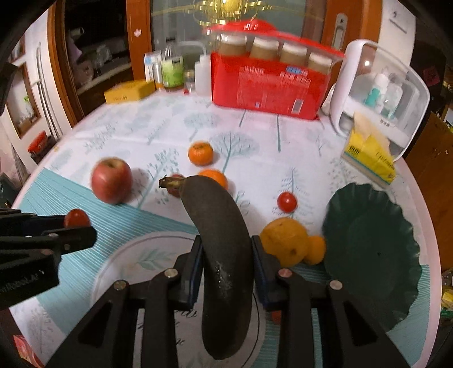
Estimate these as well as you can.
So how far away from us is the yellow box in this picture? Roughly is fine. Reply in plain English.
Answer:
43 cm, roughly.
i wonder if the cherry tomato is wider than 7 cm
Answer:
no
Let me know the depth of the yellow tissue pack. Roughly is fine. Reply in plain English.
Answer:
Looks like 25 cm.
